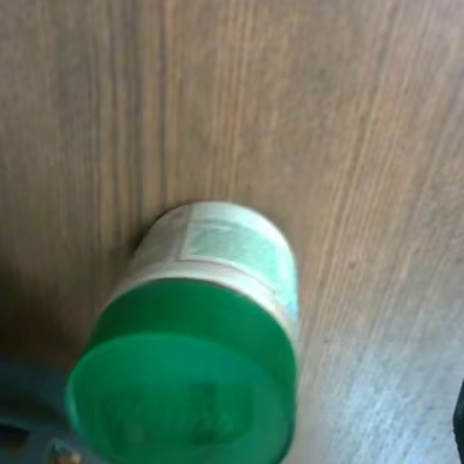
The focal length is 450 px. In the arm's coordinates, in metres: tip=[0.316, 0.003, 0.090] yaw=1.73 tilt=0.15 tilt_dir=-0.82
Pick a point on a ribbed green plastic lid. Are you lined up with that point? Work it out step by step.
Ribbed green plastic lid: pixel (181, 390)
Going straight down, the gripper lands at: (241, 310)
Error right in the image ≈ -0.014 m
Error up in the image ≈ -0.018 m
Image right, in the arm's axes = (cos(yaw), sin(yaw)) = (cos(1.73), sin(1.73)) = (-0.159, 0.987)
Image up, in the arm's axes = (-sin(yaw), cos(yaw)) = (-0.987, -0.159)
Move = error right * image right + error up * image up = -0.014 * (-0.159, 0.987) + (-0.018) * (-0.987, -0.159) = (0.020, -0.011) m
Target = tip + move = (0.316, 0.003) + (0.020, -0.011) = (0.336, -0.008) m
Length of the move = sqrt(0.020^2 + (-0.011)^2) = 0.023 m
Lined up (within 0.02 m)? 0.023 >= 0.02, so no
